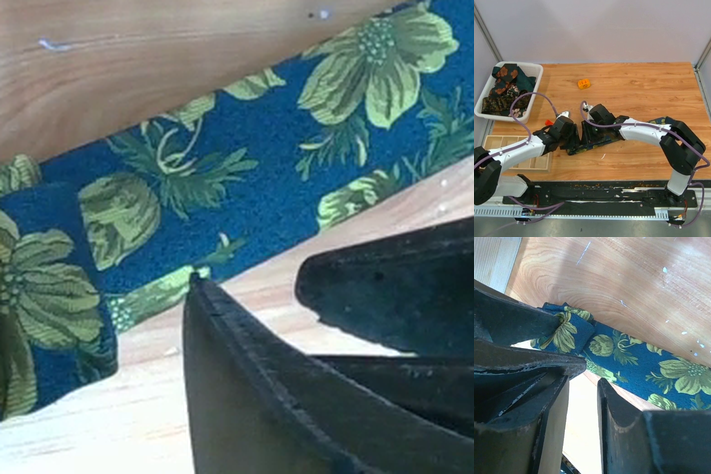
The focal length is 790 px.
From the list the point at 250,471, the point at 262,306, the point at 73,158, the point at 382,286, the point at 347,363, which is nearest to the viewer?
the point at 250,471

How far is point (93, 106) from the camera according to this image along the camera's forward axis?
6.70 inches

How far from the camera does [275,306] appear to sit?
8.64 inches

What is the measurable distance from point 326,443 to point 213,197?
102mm

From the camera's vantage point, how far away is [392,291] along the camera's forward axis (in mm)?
143

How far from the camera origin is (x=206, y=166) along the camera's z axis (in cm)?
17.5

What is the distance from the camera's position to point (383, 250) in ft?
0.467

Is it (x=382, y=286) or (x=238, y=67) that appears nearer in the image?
(x=382, y=286)

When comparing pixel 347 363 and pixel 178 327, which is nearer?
pixel 347 363

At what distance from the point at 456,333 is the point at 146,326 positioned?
0.082m

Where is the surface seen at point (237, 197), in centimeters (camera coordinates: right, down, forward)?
(-0.1, -0.9, 18.0)

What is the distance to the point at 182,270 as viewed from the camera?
18.0 centimetres

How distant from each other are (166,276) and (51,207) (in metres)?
0.040

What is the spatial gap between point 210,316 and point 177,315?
80mm

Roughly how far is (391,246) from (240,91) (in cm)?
5.6

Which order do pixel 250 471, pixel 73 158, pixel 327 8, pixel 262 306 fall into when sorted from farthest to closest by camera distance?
pixel 262 306, pixel 327 8, pixel 73 158, pixel 250 471

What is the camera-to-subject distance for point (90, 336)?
0.475 feet

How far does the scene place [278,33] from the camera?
18.9cm

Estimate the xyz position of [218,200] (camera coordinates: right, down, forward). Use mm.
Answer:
(-5, -8, 178)

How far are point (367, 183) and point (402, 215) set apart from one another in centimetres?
3.4

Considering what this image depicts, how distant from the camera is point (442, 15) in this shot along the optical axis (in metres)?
0.198

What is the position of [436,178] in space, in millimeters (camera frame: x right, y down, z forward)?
(54, -16, 233)

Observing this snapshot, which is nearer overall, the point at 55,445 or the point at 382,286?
the point at 382,286
